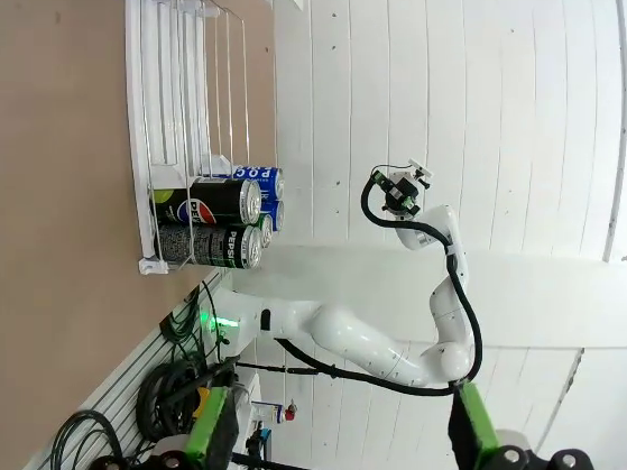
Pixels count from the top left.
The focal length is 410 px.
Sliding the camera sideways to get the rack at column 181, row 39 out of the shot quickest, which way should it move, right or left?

right

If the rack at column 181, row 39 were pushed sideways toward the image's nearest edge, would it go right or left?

left

